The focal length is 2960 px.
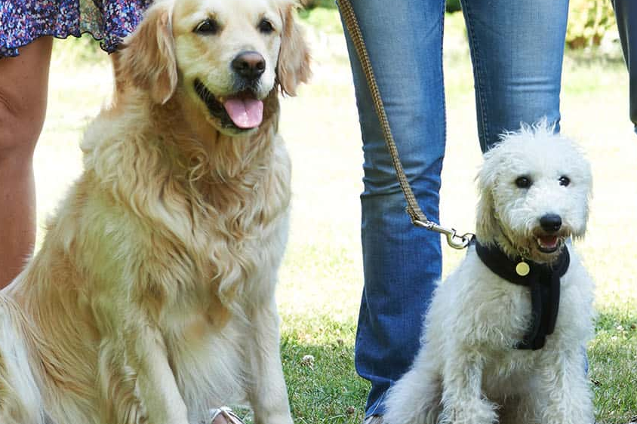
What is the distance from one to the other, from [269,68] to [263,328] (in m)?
0.96

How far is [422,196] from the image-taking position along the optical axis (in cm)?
937

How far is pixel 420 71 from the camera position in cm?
913

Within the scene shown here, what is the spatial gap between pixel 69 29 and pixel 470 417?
5.71 ft

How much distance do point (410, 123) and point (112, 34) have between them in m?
0.97

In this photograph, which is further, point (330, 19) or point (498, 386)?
point (330, 19)

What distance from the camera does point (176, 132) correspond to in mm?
8224

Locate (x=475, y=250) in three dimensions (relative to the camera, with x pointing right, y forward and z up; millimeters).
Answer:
(475, 8938, -115)

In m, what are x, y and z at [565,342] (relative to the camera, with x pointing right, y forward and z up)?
(0.74, 8.80, -0.39)

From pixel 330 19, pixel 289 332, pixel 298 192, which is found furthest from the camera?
pixel 330 19

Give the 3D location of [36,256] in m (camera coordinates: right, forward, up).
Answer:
(-0.84, 8.84, -0.13)

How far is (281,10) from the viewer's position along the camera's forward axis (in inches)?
329

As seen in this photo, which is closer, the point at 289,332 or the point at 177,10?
the point at 177,10

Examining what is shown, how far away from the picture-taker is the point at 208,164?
27.0 ft

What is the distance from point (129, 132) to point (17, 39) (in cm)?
84

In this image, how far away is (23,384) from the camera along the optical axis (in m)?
8.62

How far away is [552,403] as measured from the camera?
8.83 metres

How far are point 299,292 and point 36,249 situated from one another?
23.9ft

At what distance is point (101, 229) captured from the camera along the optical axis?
830cm

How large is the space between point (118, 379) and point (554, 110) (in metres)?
1.69

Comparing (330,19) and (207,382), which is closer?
(207,382)

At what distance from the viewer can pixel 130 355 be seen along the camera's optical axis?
27.5 ft

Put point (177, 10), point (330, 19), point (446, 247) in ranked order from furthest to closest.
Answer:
1. point (330, 19)
2. point (446, 247)
3. point (177, 10)
